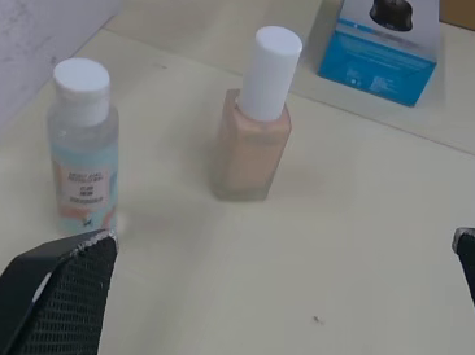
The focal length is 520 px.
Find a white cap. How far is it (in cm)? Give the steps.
Pixel: (278, 47)
Opposite edges: (256, 120), (283, 29)
Size in pixels = √((283 − 256)² + (120 − 29)²) = 95 px
Physical size ≈ 4.8 cm
Depth = focal length × physical size ÷ size in pixels = 520 × 4.8 ÷ 95 = 26.3 cm
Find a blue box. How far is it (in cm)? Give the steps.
Pixel: (382, 53)
Opposite edges: (337, 22), (437, 55)
Size in pixels = √((437 − 337)² + (55 − 22)²) = 105 px
Physical size ≈ 7.9 cm
Depth = focal length × physical size ÷ size in pixels = 520 × 7.9 ÷ 105 = 39.1 cm
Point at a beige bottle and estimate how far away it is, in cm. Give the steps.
Pixel: (256, 127)
Opposite edges: (223, 108), (289, 120)
Size in pixels = √((289 − 223)² + (120 − 108)²) = 67 px
Physical size ≈ 3.7 cm
Depth = focal length × physical size ÷ size in pixels = 520 × 3.7 ÷ 67 = 28.7 cm
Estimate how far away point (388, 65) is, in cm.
39.2
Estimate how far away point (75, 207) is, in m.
0.252
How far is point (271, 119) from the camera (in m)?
0.275
